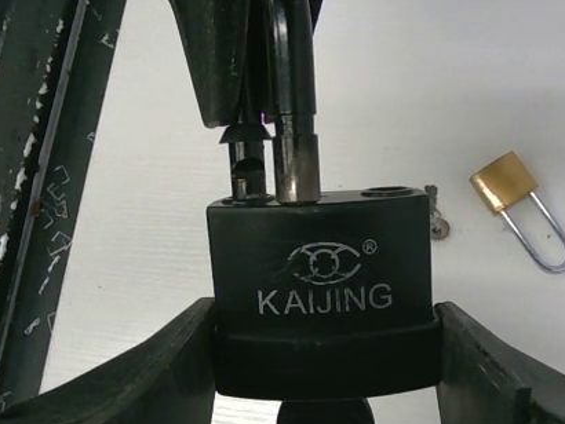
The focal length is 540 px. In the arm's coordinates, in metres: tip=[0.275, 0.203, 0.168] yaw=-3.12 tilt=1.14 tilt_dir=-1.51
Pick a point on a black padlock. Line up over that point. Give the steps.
Black padlock: pixel (323, 284)
Spot straight below the gripper: (327, 315)
Offset right in the image ≈ 0.002 m
Offset up in the image ≈ 0.003 m
Image right, in the arm's axes = (cos(yaw), sin(yaw)) = (cos(-3.12), sin(-3.12)) = (-1.000, -0.022)
Image up, in the arm's axes = (-sin(yaw), cos(yaw)) = (0.022, -1.000)
Move = offset right * image right + offset up * image up = 0.002 * (-1.000, -0.022) + 0.003 * (0.022, -1.000) = (-0.002, -0.003) m
Target = tip + move = (0.275, 0.203) + (-0.002, -0.003) = (0.273, 0.200) m
Length of the move = sqrt((-0.002)^2 + (-0.003)^2) = 0.004 m
Lined up before moving (within 0.02 m)? 0.004 < 0.02, so yes
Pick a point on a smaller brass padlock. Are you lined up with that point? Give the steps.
Smaller brass padlock: pixel (505, 181)
Spot straight below the gripper: (327, 315)
Offset right in the image ≈ 0.087 m
Offset up in the image ≈ 0.096 m
Image right, in the arm's axes = (cos(yaw), sin(yaw)) = (cos(-3.12), sin(-3.12)) = (-1.000, -0.022)
Image up, in the arm's axes = (-sin(yaw), cos(yaw)) = (0.022, -1.000)
Move = offset right * image right + offset up * image up = 0.087 * (-1.000, -0.022) + 0.096 * (0.022, -1.000) = (-0.085, -0.098) m
Target = tip + move = (0.275, 0.203) + (-0.085, -0.098) = (0.190, 0.105) m
Length of the move = sqrt((-0.085)^2 + (-0.098)^2) = 0.130 m
Lined up (within 0.02 m)? 0.130 >= 0.02, so no
